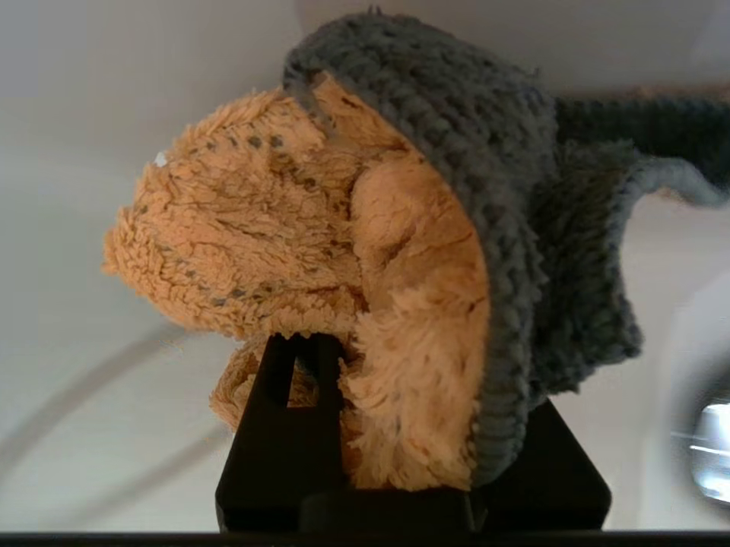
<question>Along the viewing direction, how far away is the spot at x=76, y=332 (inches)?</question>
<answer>Depth: 5.4in.</answer>
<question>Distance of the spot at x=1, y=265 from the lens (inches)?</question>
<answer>The camera is 5.0in from the spot at x=1, y=265.</answer>
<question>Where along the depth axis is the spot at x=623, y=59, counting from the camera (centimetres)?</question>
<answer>It's 13.6cm away.</answer>
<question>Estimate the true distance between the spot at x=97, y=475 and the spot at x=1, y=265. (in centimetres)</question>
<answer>Estimated: 7.2cm.</answer>
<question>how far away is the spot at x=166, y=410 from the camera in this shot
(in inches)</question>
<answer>It's about 6.0in away.</answer>
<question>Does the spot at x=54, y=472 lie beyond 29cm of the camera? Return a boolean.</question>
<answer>False</answer>
